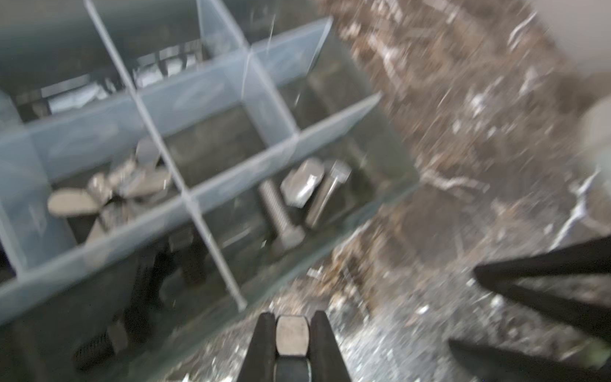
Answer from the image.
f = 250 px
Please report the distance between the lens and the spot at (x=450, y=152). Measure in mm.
266 millimeters.

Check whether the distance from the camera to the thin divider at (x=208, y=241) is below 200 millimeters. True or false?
True.

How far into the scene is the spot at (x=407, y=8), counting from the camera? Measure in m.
0.302 meters.

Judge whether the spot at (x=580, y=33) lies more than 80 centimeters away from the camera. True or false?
False.

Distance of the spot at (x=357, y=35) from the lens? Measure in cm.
26.9 centimeters.

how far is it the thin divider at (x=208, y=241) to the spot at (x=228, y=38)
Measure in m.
0.128 meters.

